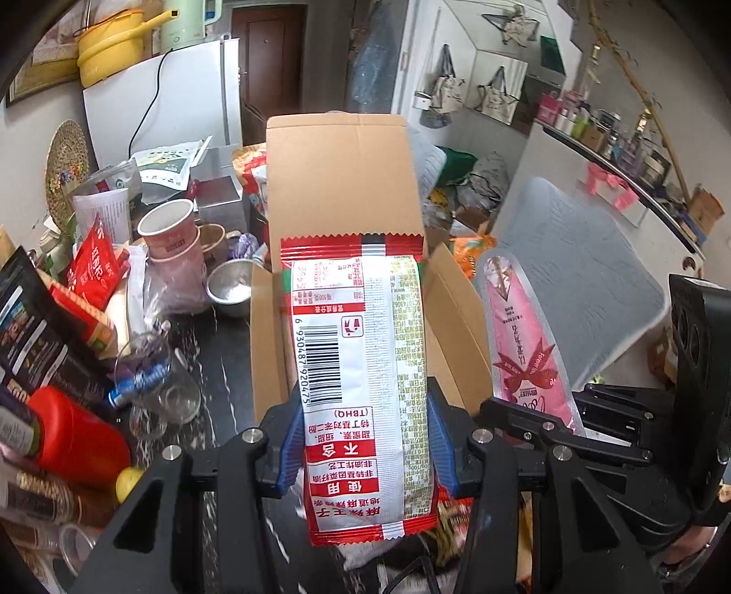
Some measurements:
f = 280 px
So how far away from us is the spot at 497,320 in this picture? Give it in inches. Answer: around 5.8in
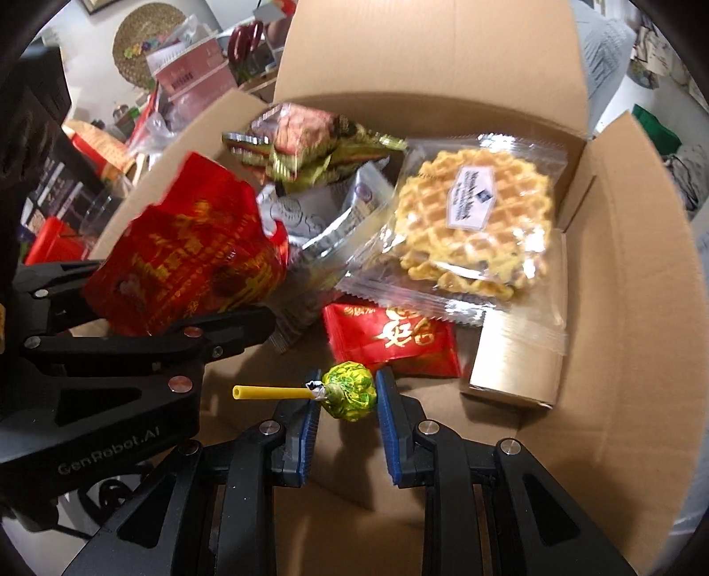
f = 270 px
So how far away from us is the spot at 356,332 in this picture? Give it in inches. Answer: around 5.5in
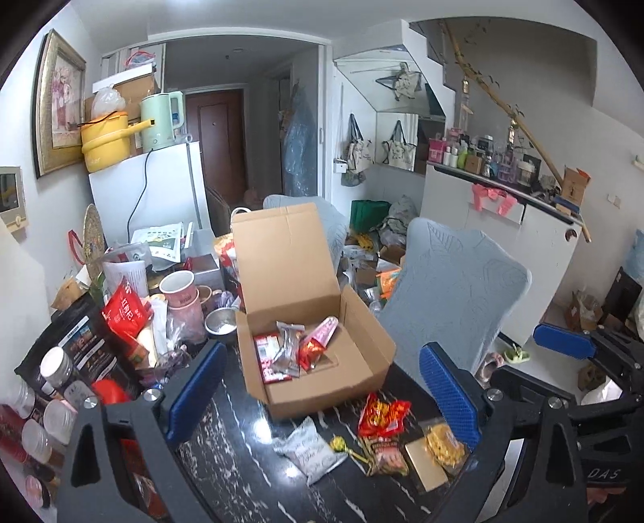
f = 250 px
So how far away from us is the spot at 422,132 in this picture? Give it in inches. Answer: around 90.2in
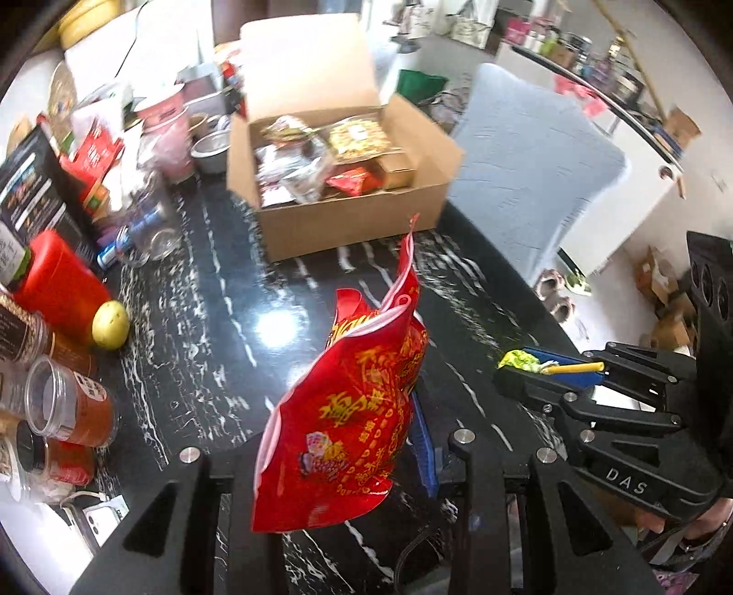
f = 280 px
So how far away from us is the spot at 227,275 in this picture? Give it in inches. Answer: around 12.4in
